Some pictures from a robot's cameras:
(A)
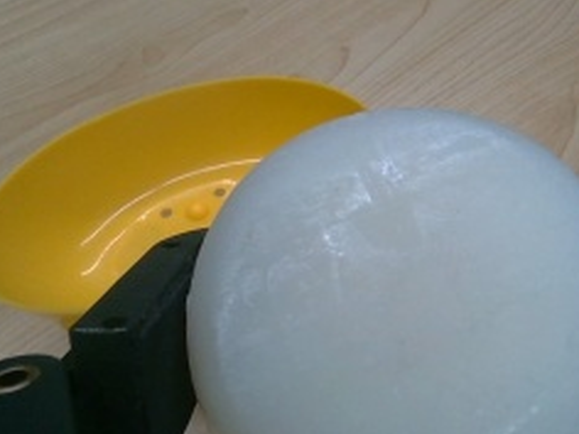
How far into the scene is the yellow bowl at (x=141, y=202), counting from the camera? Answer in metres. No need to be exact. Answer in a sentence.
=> Its depth is about 0.19 meters.
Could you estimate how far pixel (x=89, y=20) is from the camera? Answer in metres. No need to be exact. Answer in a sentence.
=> I'd say 0.29 meters.
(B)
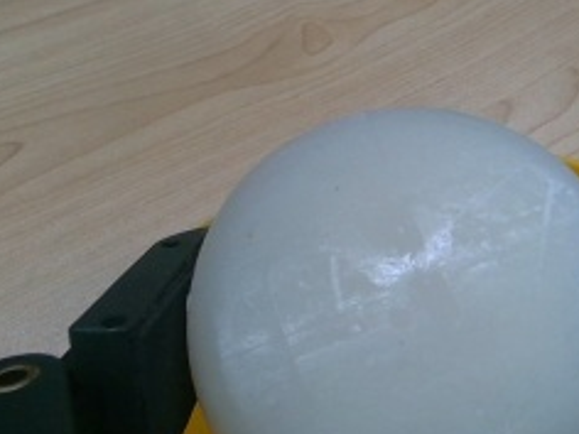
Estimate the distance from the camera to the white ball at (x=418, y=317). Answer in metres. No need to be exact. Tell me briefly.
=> Estimated at 0.06 meters.
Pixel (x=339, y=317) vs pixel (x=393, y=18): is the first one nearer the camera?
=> yes
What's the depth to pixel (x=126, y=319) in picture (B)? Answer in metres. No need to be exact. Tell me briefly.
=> Roughly 0.07 meters from the viewpoint.
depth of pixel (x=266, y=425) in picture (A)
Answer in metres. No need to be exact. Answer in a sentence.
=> It's roughly 0.06 meters from the lens.
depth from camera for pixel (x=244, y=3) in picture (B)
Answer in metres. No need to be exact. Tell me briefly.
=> 0.20 meters from the camera.
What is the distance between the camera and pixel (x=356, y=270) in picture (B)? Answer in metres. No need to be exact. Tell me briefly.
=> Around 0.07 meters.
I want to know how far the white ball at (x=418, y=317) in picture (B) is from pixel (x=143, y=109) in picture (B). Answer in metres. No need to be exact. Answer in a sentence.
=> It comes to 0.14 meters.
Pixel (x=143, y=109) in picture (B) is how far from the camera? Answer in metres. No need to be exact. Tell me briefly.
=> Estimated at 0.18 meters.
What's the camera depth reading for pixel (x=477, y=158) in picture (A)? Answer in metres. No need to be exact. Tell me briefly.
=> Estimated at 0.07 meters.
